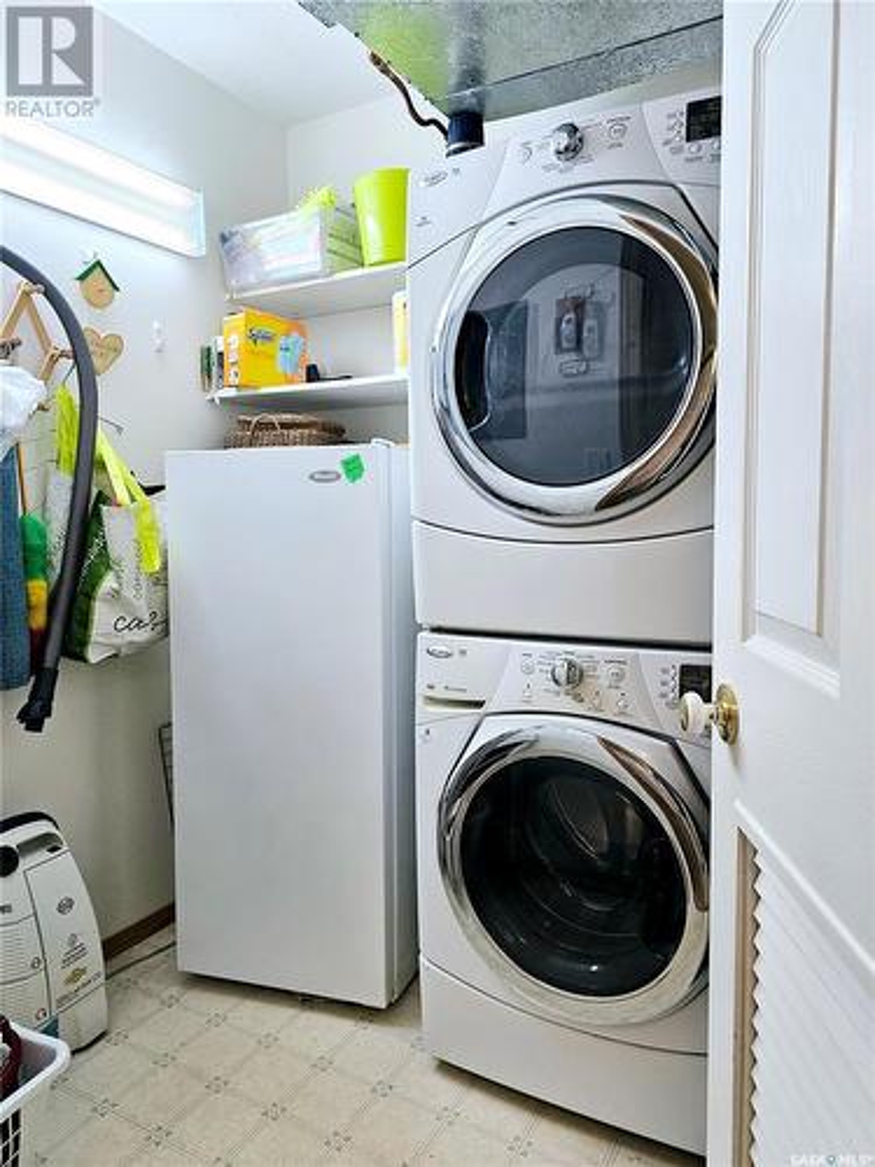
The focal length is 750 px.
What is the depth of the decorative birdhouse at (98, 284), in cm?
205.3
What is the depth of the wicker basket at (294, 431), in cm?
216.6
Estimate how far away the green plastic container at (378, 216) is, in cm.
212.9
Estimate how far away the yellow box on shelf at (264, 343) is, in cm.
229.1
